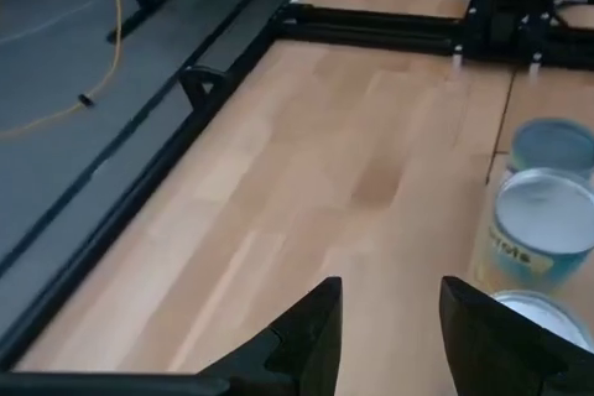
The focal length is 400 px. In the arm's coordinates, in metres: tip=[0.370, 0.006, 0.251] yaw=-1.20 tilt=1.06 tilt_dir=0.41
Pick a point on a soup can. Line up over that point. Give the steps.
Soup can: at (548, 228)
Spot straight below the gripper: below the picture
Offset right in the picture ≈ 0.106 m
Offset up in the picture ≈ 0.104 m
Picture right, in the arm's axes = (cos(yaw), sin(yaw)) = (cos(-1.20), sin(-1.20)) = (0.362, -0.932)
Picture up, in the arm's axes = (-sin(yaw), cos(yaw)) = (0.932, 0.362)
Move = offset right × picture right + offset up × picture up = 0.106 × (0.362, -0.932) + 0.104 × (0.932, 0.362) = (0.135, -0.061) m
Target = tip + move = (0.370, 0.006) + (0.135, -0.061) = (0.505, -0.055) m
Length of the move = √(0.135² + (-0.061)²) = 0.148 m
Already lined up (within 0.02 m)? 0.148 ≥ 0.02, so no
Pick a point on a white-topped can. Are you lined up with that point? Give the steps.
White-topped can: at (529, 303)
Spot straight below the gripper: below the picture
Offset right in the picture ≈ 0.080 m
Offset up in the picture ≈ 0.053 m
Picture right, in the arm's axes = (cos(yaw), sin(yaw)) = (cos(-1.20), sin(-1.20)) = (0.362, -0.932)
Picture up, in the arm's axes = (-sin(yaw), cos(yaw)) = (0.932, 0.362)
Move = offset right × picture right + offset up × picture up = 0.080 × (0.362, -0.932) + 0.053 × (0.932, 0.362) = (0.078, -0.055) m
Target = tip + move = (0.370, 0.006) + (0.078, -0.055) = (0.448, -0.049) m
Length of the move = √(0.078² + (-0.055)²) = 0.095 m
Lined up (within 0.02 m)? 0.095 ≥ 0.02, so no
